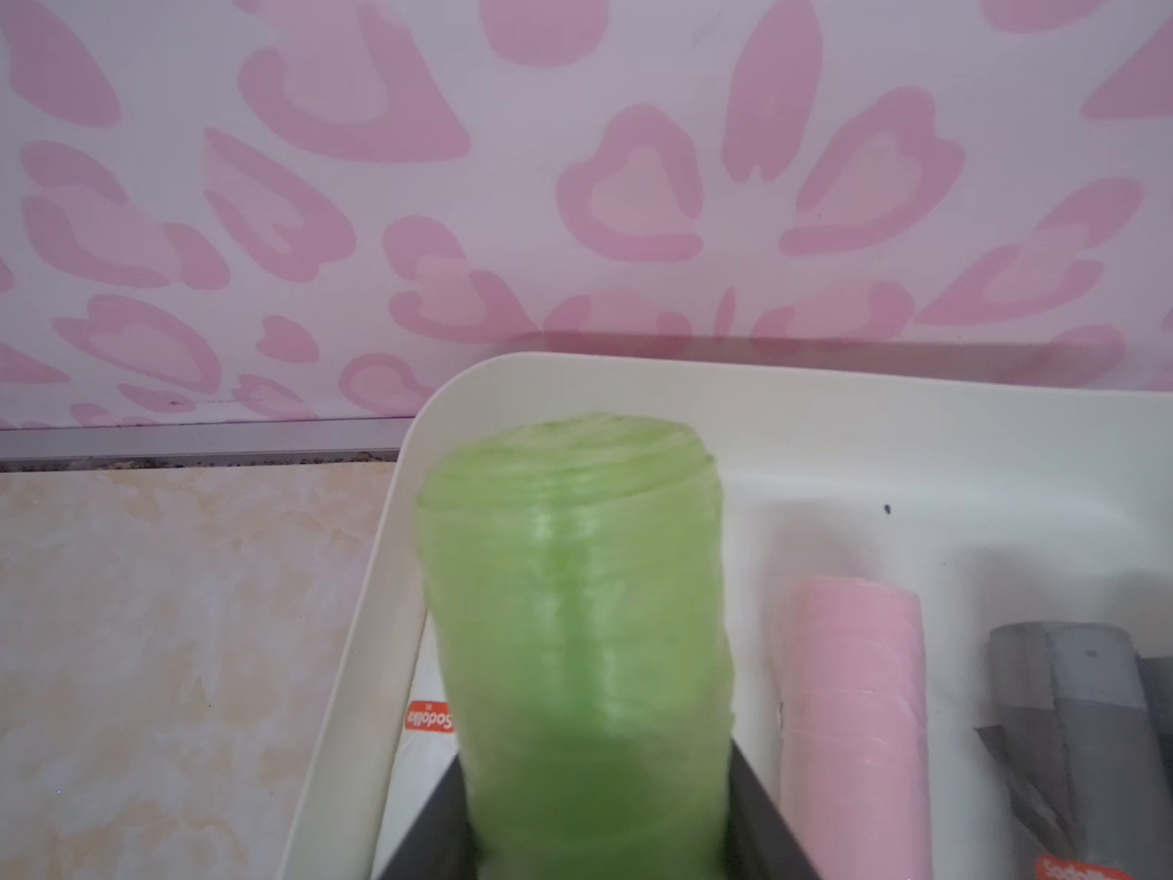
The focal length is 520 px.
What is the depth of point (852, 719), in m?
0.190
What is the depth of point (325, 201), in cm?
20.2
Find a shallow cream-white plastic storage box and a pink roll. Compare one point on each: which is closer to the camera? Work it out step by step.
Shallow cream-white plastic storage box: at (1167, 516), depth: about 22.9 cm
Pink roll: at (846, 648), depth: about 19.9 cm
Comparison: 19.9 < 22.9
Closer to the camera: pink roll
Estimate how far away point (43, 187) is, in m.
0.199
